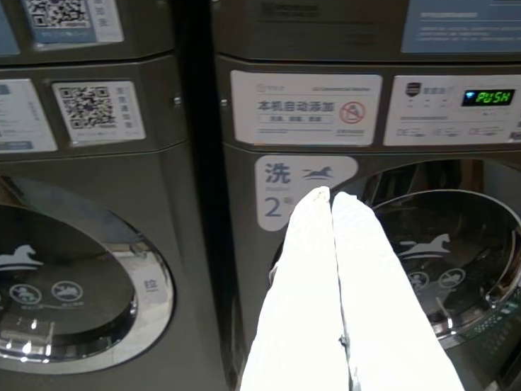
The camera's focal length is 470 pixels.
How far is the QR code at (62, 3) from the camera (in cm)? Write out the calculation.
True span ≈ 6.4 cm
Opposite edges: (25, 3), (85, 3)
Span in the image = 85 - 25 = 60 px
Depth = focal length × true span / span in the image = 470 × 6.4 / 60 = 50.1 cm
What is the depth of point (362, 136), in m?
0.649
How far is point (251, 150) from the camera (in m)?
0.665
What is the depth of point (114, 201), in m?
0.714
